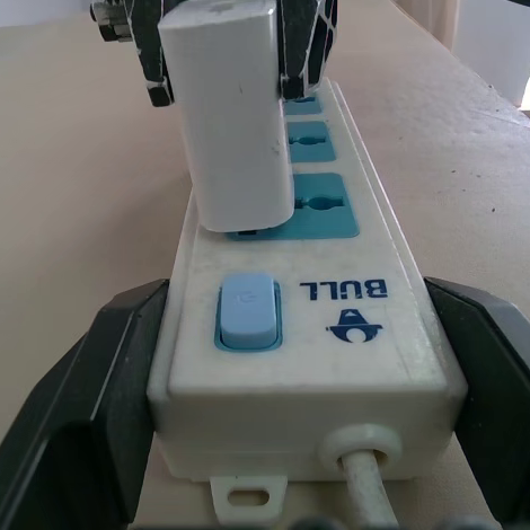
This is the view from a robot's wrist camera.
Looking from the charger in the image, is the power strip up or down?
Down
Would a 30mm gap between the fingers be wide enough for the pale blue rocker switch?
Yep
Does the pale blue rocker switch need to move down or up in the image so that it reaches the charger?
Up
